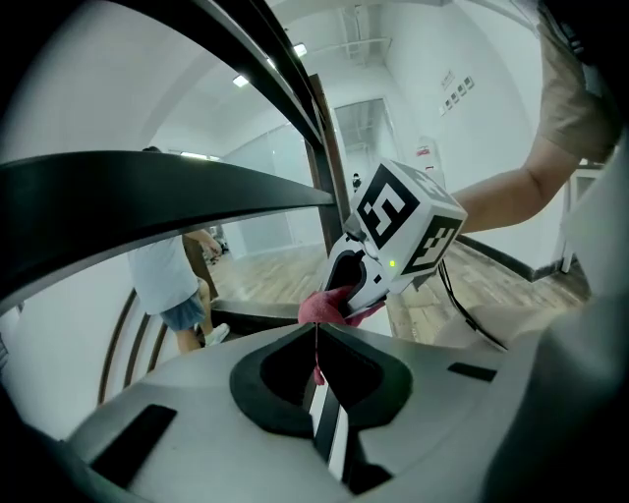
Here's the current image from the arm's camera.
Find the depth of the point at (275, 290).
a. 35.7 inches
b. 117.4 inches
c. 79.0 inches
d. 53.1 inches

d.

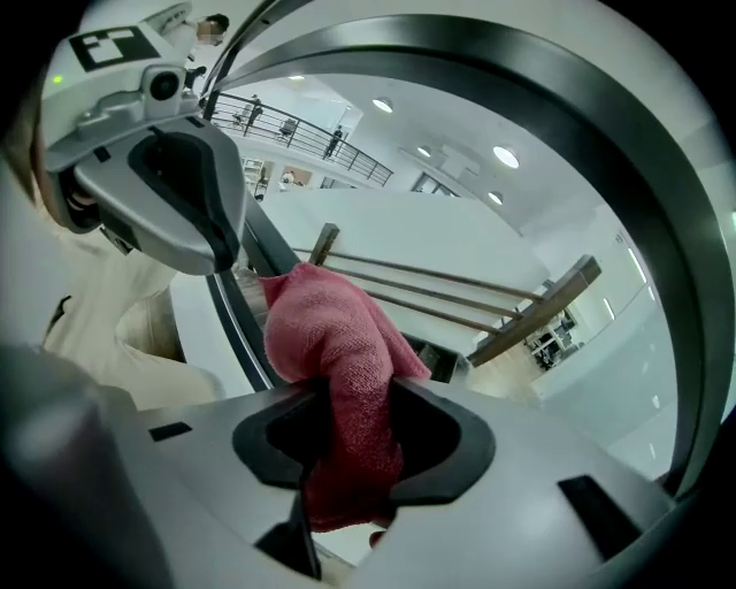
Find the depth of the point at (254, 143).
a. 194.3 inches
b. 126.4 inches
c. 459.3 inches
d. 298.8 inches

b.

